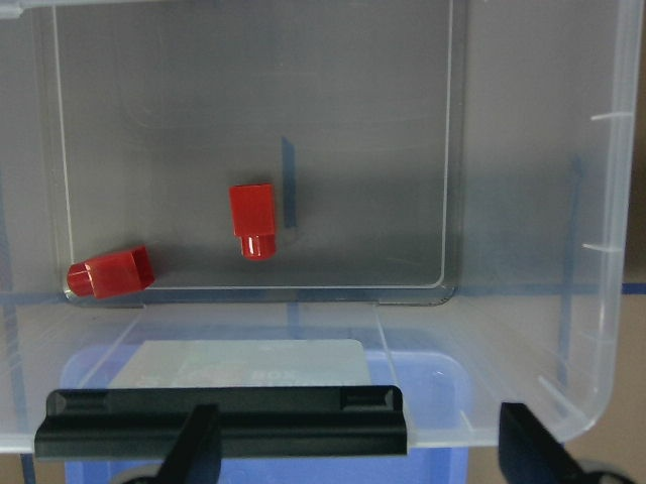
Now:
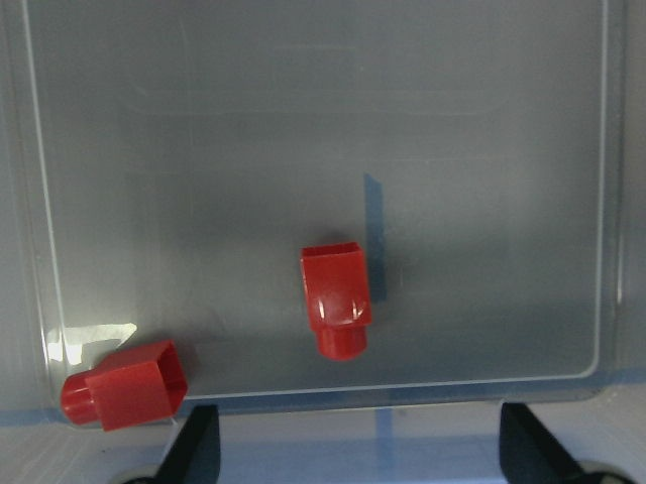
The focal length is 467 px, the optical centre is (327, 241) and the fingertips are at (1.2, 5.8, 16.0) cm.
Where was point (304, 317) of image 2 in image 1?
[233, 230]
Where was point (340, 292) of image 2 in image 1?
[255, 212]
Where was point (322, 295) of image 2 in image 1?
[243, 214]
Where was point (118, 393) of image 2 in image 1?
[106, 272]
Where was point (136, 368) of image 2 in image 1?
[118, 256]
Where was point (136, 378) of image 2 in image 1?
[118, 263]
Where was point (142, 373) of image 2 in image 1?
[122, 260]
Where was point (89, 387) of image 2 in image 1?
[87, 270]
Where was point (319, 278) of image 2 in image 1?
[241, 203]
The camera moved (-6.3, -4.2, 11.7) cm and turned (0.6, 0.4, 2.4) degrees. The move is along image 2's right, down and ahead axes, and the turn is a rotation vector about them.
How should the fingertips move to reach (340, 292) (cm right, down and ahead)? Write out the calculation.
Match in image 1: (255, 212)
Lens distortion: small
With the camera's turn undone = (255, 212) rotated by (-0.6, -0.4, -2.4) degrees = (251, 220)
Parallax in x = 251 - 340 = -89 px
Pixels from centre = 251 - 327 = -76 px
Depth = (focal length * move right - pixels from centre * move ahead) / parallax = (467 * (-6.3) - (-76) * 11.7) / (-89) = (-2942.1 - (-889.2)) / (-89) = -2052.9 / (-89) = 23.1 cm
Right of the camera = (x - centre x) * depth / focal length = (340 - 327) * 23.1 / 467 = 0.6 cm
Down from the camera = (y - centre y) * depth / focal length = (292 - 241) * 23.1 / 467 = 2.5 cm
Offset = (right, down, depth) - fingertips = (0.6, 2.5, 23.1) - (1.2, 5.8, 16.0) = (-0.6, -3.3, 7.1) cm
Between the fingers? no
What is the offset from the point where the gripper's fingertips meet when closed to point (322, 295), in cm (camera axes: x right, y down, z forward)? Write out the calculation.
Match in image 1: (243, 214)
Lens distortion: small
With the camera's turn undone = (243, 214) rotated by (-0.6, -0.4, -2.4) degrees = (239, 222)
Parallax in x = 239 - 322 = -83 px
Pixels from centre = 239 - 327 = -88 px
Depth = (focal length * move right - pixels from centre * move ahead) / parallax = (467 * (-6.3) - (-88) * 11.7) / (-83) = (-2942.1 - (-1029.6)) / (-83) = -1912.5 / (-83) = 23.0 cm
Right of the camera = (x - centre x) * depth / focal length = (322 - 327) * 23.0 / 467 = -0.2 cm
Down from the camera = (y - centre y) * depth / focal length = (295 - 241) * 23.0 / 467 = 2.7 cm
Offset = (right, down, depth) - fingertips = (-0.2, 2.7, 23.0) - (1.2, 5.8, 16.0) = (-1.4, -3.1, 7.0) cm
Between the fingers? no
